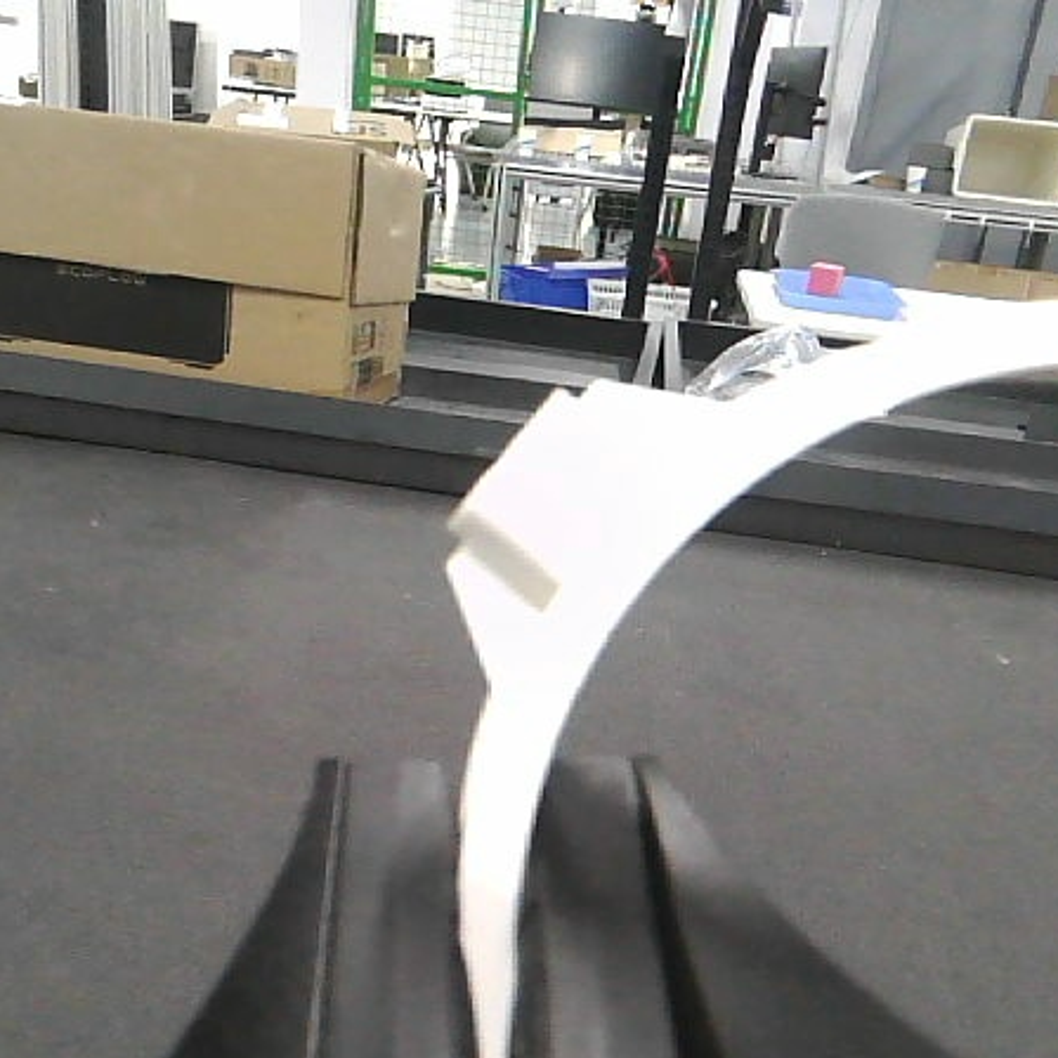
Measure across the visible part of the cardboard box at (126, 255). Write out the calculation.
Real span ≈ 21.2 cm
Edges: (113, 361), (144, 118)
Span in pixels = sqrt((144 - 113)^2 + (361 - 118)^2) = 245 px
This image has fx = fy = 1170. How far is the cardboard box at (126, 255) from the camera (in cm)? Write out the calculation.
Depth = focal length * real span / span in pixels = 1170 * 21.2 / 245 = 101.2 cm
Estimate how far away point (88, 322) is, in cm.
105.2
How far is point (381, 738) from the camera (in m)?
0.66
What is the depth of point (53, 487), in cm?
96.1
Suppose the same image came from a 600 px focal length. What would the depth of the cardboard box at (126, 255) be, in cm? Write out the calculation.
Depth = focal length * real span / span in pixels = 600 * 21.2 / 245 = 51.9 cm
